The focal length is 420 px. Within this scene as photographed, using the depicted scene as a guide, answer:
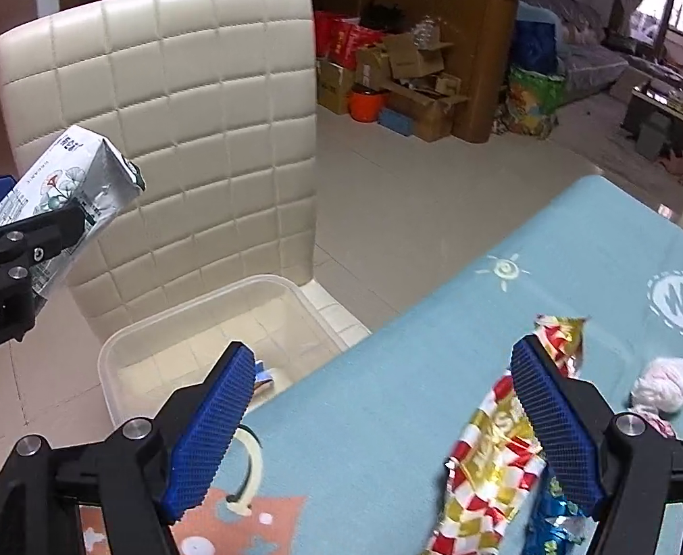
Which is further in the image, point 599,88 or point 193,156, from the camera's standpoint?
point 599,88

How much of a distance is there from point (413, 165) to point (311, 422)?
1875mm

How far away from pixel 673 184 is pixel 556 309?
2.817 meters

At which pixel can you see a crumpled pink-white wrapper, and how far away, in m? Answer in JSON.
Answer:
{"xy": [663, 383], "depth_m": 0.220}

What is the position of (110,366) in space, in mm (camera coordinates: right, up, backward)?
(-272, -109, -428)

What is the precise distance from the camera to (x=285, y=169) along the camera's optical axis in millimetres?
559

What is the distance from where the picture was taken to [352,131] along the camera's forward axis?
219.9 centimetres

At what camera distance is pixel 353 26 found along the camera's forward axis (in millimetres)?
2037

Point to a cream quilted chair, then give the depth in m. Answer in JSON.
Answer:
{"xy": [167, 112], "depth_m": 0.425}

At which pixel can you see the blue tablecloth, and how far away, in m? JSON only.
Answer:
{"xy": [417, 316], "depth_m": 0.308}

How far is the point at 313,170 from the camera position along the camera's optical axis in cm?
58.6

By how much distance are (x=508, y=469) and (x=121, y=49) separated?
509 mm

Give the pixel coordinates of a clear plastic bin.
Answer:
(207, 336)

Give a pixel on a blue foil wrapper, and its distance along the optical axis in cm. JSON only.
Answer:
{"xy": [552, 531], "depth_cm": 16.7}

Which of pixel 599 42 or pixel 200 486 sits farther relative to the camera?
pixel 599 42

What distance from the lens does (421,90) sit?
205.0 cm

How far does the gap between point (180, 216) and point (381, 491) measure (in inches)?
16.85

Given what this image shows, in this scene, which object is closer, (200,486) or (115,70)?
(200,486)

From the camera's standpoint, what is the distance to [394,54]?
1.981 meters

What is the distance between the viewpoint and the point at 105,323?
1.705 feet

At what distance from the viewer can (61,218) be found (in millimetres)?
147

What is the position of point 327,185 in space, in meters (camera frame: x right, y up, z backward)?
(-0.065, 0.401, -1.796)
